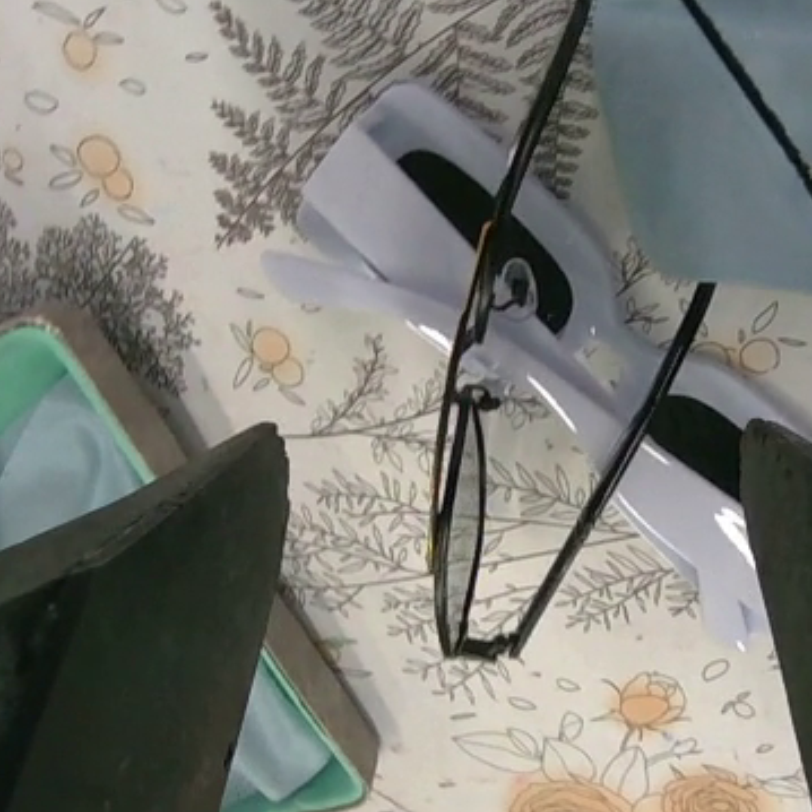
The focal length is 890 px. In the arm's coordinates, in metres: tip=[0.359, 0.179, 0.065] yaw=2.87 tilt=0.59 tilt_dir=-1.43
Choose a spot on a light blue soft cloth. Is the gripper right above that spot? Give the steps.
Light blue soft cloth: at (55, 467)
Where the gripper would land: (550, 384)
Error right in the picture ≈ -0.130 m
Error up in the picture ≈ -0.036 m
Picture right, in the arm's axes = (cos(yaw), sin(yaw)) = (cos(2.87), sin(2.87)) = (-0.963, 0.268)
Picture up, in the arm's axes = (-sin(yaw), cos(yaw)) = (-0.268, -0.963)
Move = error right * picture right + error up * picture up = -0.130 * (-0.963, 0.268) + (-0.036) * (-0.268, -0.963) = (0.135, 0.000) m
Goal = tip + move = (0.359, 0.179) + (0.135, 0.000) = (0.494, 0.179) m
Length of the move = sqrt(0.135^2 + 0.000^2) = 0.135 m
Lined up (within 0.02 m)? 0.135 >= 0.02, so no
